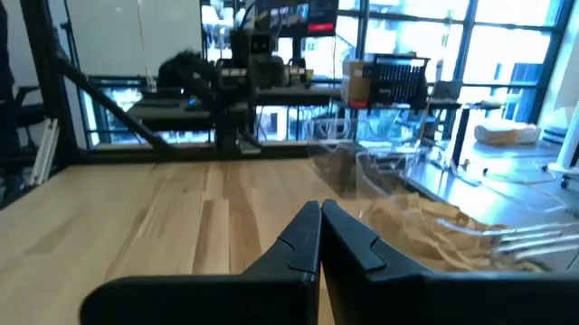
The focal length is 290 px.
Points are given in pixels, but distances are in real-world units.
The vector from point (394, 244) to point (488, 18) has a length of 15.9 feet.
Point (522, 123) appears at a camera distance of 14.8 feet.
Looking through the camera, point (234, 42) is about 2.0 feet away.
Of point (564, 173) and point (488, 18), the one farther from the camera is point (488, 18).
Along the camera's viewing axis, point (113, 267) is 1.2 feet out.
